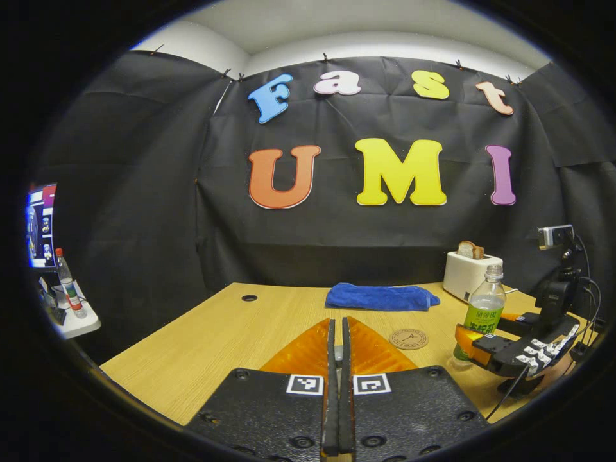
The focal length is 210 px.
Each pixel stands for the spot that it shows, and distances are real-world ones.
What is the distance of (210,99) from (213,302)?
1116mm

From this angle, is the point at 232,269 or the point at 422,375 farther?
the point at 232,269

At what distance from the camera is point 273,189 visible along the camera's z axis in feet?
2.607

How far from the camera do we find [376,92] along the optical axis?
69.5 centimetres

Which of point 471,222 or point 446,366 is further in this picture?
point 471,222

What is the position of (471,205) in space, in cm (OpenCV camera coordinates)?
(59.9, -11.4, 58.0)

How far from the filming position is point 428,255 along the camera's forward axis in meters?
0.641

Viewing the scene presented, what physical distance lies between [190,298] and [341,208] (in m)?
0.773

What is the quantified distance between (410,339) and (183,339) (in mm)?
511

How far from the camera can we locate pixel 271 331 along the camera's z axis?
43.3 centimetres

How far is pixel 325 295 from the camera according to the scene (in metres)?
0.670

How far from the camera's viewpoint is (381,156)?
68.8 cm

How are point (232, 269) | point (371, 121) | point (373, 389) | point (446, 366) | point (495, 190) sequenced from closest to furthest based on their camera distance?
point (373, 389)
point (446, 366)
point (495, 190)
point (371, 121)
point (232, 269)

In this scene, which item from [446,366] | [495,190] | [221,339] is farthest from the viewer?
[495,190]

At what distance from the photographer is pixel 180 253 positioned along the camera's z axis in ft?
2.457

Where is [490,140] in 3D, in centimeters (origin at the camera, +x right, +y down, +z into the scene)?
(75.4, -45.7, 52.8)

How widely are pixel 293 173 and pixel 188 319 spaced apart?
68.5 cm

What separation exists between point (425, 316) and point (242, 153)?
0.977 metres

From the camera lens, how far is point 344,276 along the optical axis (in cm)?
72.2

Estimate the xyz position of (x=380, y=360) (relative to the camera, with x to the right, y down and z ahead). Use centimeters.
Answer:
(3.4, 7.4, 7.9)

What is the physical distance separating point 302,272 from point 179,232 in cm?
55.4

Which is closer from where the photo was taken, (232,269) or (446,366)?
(446,366)

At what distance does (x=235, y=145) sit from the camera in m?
0.837
